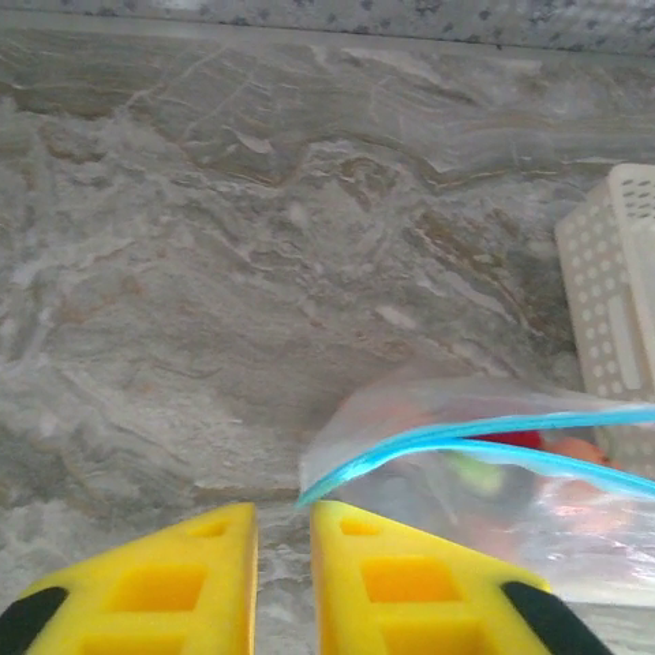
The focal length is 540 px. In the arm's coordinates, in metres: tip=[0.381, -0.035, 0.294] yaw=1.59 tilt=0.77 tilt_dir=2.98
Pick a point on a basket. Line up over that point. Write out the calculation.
Basket: at (631, 244)
Going straight down, the gripper lands at: (207, 507)
Offset right in the picture ≈ 0.282 m
Offset up in the picture ≈ 0.174 m
Picture right, in the arm's axes = (cos(yaw), sin(yaw)) = (cos(1.59), sin(1.59)) = (-0.019, 1.000)
Picture up, in the arm's axes = (-sin(yaw), cos(yaw)) = (-1.000, -0.019)
Move = offset right × picture right + offset up × picture up = 0.282 × (-0.019, 1.000) + 0.174 × (-1.000, -0.019) = (-0.179, 0.279) m
Goal = tip + move = (0.381, -0.035) + (-0.179, 0.279) = (0.202, 0.244) m
Distance to move = √((-0.179)² + 0.279²) = 0.331 m
Lined up before the move (within 0.02 m)? 0.331 ≥ 0.02, so no
